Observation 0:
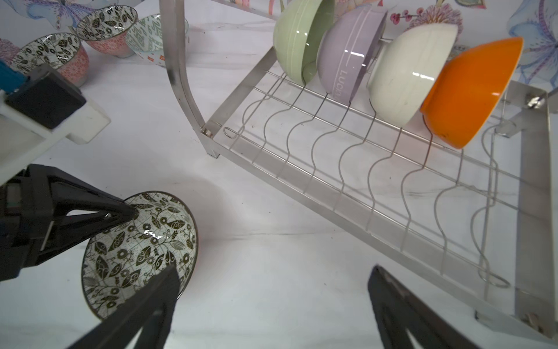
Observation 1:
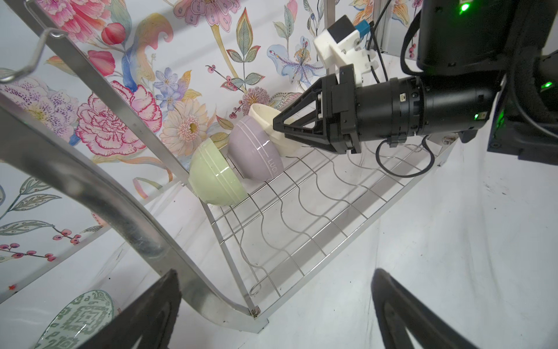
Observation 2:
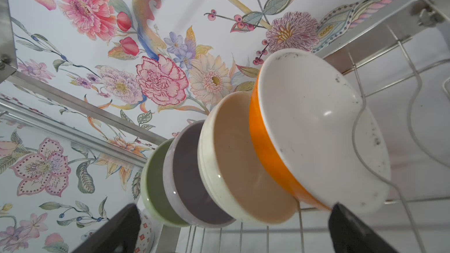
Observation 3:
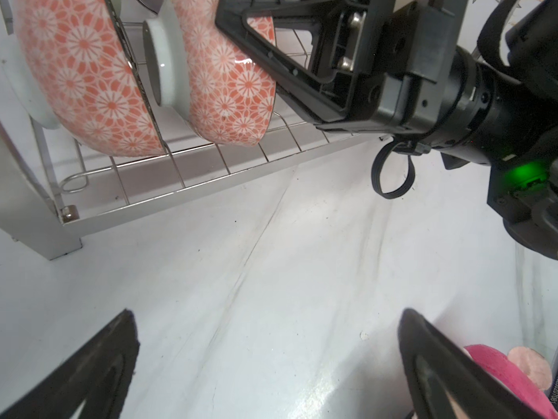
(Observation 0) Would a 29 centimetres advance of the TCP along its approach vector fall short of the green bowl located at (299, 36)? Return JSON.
{"answer": false}
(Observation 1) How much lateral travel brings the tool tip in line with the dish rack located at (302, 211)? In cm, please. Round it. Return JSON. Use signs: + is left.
{"left_cm": -5}
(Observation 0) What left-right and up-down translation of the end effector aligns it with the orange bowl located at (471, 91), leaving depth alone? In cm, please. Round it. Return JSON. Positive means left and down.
{"left_cm": -21, "down_cm": -6}
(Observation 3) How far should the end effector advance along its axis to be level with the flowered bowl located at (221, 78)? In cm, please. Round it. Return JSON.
{"answer_cm": 10}
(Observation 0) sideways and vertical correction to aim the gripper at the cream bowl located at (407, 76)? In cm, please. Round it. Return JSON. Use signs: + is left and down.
{"left_cm": -15, "down_cm": -7}
